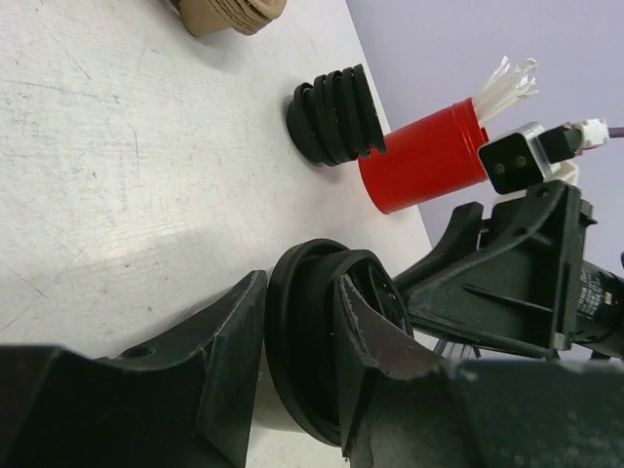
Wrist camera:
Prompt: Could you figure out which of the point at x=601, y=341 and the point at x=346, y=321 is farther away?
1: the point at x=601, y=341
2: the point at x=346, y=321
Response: 1

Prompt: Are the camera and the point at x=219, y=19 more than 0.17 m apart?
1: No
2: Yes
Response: 2

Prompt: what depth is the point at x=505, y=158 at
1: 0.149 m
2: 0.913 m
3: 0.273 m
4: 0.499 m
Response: 3

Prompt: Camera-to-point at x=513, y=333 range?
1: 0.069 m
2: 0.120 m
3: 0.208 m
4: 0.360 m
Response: 3

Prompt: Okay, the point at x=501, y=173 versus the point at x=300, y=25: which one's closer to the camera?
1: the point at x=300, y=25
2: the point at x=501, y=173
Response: 2

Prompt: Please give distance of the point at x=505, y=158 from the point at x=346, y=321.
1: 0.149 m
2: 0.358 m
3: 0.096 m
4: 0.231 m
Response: 4

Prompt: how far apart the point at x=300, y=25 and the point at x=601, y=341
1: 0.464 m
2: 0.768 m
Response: 1

